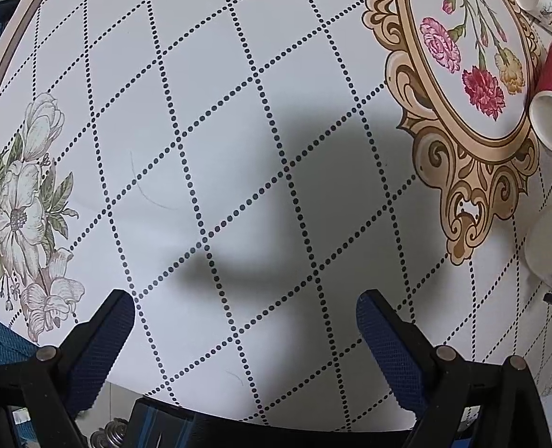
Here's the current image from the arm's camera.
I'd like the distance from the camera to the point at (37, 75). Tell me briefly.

The z-distance from the camera to the point at (37, 75) is 15.2 centimeters.

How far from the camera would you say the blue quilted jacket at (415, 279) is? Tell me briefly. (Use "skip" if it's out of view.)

skip

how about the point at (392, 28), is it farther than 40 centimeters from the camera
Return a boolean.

false

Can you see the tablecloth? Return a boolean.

true

